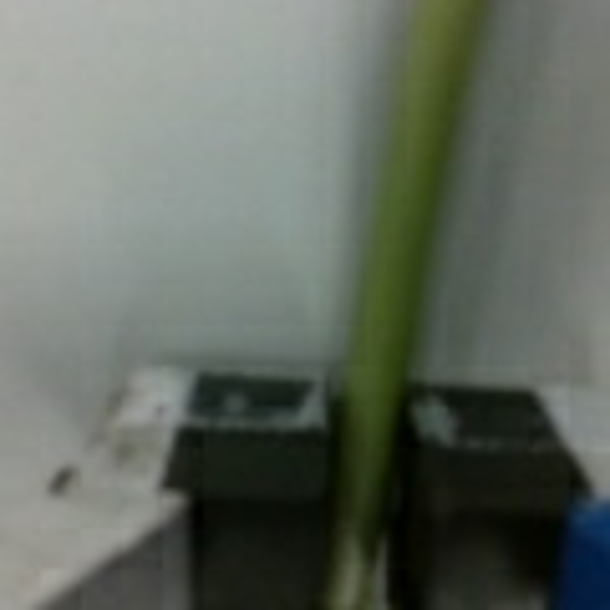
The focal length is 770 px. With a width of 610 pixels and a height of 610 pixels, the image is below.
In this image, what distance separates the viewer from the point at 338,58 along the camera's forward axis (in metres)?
0.080

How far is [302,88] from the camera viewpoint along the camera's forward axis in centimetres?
8.1

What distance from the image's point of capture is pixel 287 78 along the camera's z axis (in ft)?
0.266

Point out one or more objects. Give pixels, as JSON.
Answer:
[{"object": "green flower stem", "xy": [393, 292]}]

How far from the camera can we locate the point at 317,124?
8.2 cm
